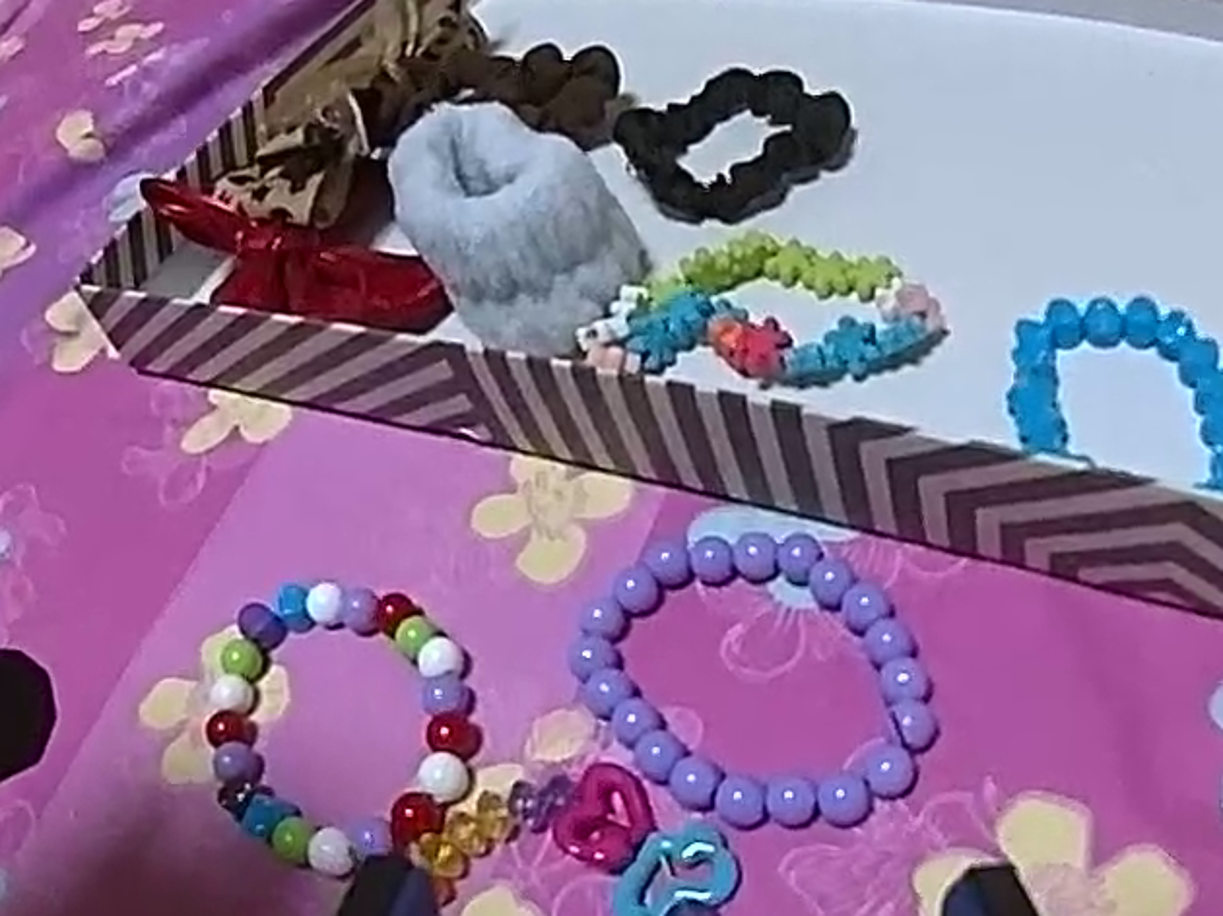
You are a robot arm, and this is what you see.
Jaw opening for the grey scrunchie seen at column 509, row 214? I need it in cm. about 4.4cm
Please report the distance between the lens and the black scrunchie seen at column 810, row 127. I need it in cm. about 31.5cm
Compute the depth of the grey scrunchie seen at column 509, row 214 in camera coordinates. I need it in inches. about 10.3in
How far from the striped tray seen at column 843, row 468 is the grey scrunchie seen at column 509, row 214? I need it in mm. about 99mm
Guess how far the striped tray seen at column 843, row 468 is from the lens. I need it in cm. about 22.8cm
